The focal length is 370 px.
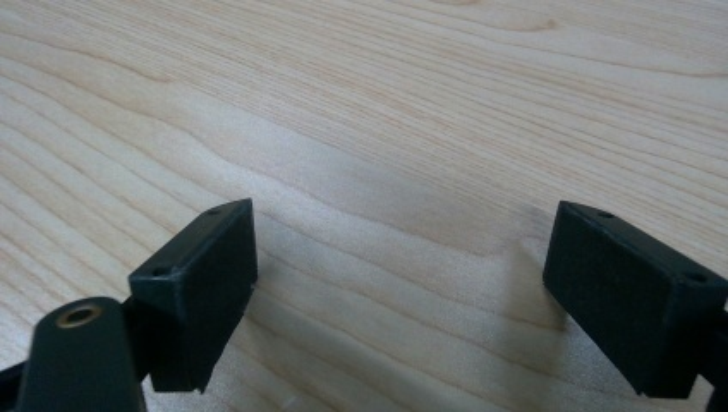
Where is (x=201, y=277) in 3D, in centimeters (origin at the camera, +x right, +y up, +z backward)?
(-2.8, -1.2, -6.5)

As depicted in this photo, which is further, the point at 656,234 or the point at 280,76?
the point at 280,76

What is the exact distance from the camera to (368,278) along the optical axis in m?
0.104

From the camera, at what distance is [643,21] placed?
5.97 inches

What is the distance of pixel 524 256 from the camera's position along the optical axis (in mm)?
107

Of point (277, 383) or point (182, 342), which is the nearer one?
point (182, 342)

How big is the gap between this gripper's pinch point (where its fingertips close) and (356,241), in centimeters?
1.2

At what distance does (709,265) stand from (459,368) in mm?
79

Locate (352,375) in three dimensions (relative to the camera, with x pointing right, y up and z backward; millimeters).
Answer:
(-3, -42, -93)

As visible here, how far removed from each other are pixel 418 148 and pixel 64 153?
11.7 centimetres

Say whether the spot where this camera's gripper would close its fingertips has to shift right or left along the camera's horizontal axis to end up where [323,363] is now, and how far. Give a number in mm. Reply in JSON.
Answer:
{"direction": "left", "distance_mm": 19}

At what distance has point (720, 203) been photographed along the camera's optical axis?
4.50 inches

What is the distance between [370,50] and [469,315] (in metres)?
0.103

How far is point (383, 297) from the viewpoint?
102 millimetres

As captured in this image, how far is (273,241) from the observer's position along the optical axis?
10.9cm

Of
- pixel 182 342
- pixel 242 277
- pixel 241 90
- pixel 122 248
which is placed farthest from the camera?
pixel 241 90

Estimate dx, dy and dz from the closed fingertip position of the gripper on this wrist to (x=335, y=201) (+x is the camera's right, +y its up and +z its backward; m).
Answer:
(-0.017, 0.008, -0.002)

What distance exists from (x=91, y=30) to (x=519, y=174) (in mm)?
174

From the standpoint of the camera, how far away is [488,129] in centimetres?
12.7

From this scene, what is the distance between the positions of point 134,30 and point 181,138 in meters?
0.063

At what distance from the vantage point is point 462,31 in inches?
5.88

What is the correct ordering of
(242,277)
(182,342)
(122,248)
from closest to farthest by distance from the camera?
(182,342) → (242,277) → (122,248)

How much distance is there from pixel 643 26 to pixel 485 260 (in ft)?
0.413

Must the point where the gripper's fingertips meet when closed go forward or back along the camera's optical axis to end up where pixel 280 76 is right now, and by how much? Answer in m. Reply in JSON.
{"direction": "forward", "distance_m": 0.026}

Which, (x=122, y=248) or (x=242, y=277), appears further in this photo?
(x=122, y=248)

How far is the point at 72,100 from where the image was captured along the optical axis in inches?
5.25

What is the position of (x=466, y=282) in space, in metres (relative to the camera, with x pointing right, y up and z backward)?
(0.029, -0.021, -0.104)
